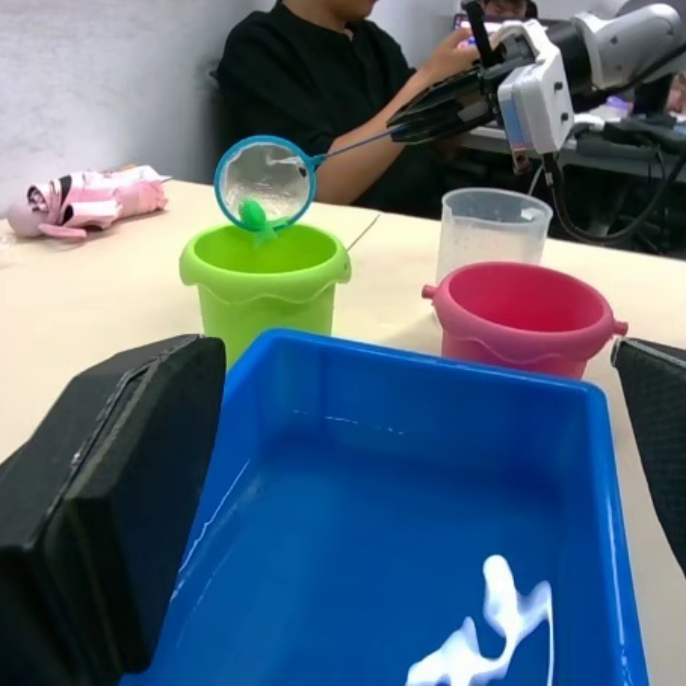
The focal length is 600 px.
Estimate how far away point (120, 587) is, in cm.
6.3
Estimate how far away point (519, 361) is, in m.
0.355
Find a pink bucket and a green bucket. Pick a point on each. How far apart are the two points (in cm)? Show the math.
Pink bucket: pixel (547, 316), depth ≈ 42.1 cm
Green bucket: pixel (275, 284), depth ≈ 37.3 cm
Offset in the image plane ≈ 18.3 cm
Depth offset = 42.1 − 37.3 = 4.8 cm
Total distance = √(offset in the image plane² + depth offset²) = √(18.3² + 4.8²) = 18.9 cm
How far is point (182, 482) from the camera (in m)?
0.078
